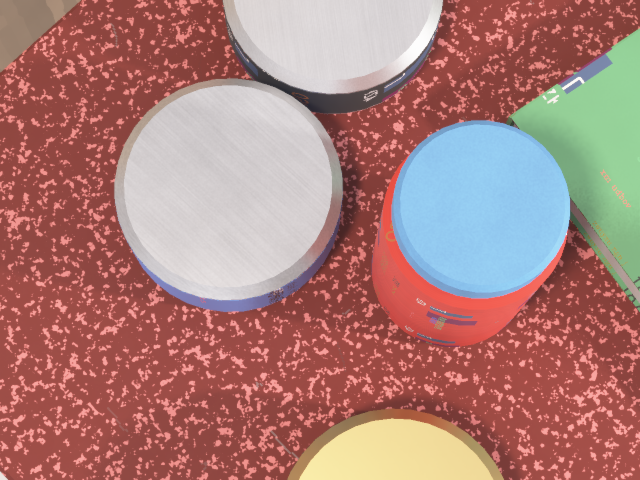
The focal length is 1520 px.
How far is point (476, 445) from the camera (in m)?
0.543
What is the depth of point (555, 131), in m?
0.582
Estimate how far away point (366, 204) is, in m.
0.595
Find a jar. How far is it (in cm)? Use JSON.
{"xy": [468, 232], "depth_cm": 47.7}
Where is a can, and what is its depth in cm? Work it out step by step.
Pixel: (229, 194)
Edges: (229, 79), (229, 311)
Span in pixels = 311 - 79 = 232 px
True span ~ 8.7 cm
Distance from the camera = focal length * true span / span in pixels = 1520 * 8.7 / 232 = 57.0 cm
